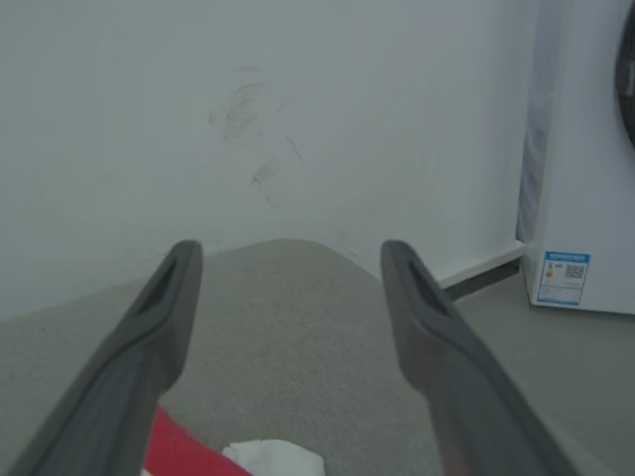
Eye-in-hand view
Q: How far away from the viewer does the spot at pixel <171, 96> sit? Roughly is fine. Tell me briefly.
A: It's roughly 550 millimeters from the lens.
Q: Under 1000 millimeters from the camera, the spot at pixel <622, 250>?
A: Yes.
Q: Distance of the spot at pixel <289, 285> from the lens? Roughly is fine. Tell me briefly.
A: It's roughly 420 millimeters from the lens.
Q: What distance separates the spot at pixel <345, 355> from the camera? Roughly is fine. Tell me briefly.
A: 326 millimeters, roughly.
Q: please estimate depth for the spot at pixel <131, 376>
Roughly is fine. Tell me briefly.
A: Roughly 73 millimeters from the viewpoint.
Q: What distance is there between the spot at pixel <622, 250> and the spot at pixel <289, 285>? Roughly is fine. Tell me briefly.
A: 543 millimeters or so.
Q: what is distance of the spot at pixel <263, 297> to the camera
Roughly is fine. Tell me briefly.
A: About 401 millimeters.
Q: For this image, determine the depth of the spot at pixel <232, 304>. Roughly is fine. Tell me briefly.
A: Maybe 392 millimeters.
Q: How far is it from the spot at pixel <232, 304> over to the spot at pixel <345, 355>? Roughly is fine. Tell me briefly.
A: ~117 millimeters
